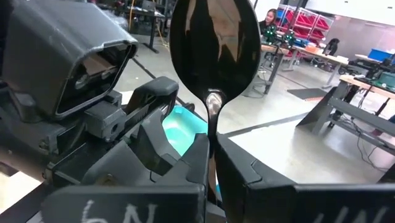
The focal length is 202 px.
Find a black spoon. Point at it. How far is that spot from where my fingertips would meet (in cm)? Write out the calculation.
Where the fingertips would meet: at (215, 144), depth ≈ 10.9 cm
Black spoon: at (212, 43), depth ≈ 9.6 cm
Ahead = object depth − fingertip depth = 9.6 − 10.9 = -1.3 cm
Right of the fingertips ≈ -0.3 cm
Down from the fingertips ≈ -5.0 cm
Straight-line distance = √(ahead² + right² + down²) = √((-1.3)² + (-0.3)² + (-5.0)²) = 5.2 cm
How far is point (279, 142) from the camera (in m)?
2.289
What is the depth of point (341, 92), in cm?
241.6
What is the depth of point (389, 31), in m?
4.173
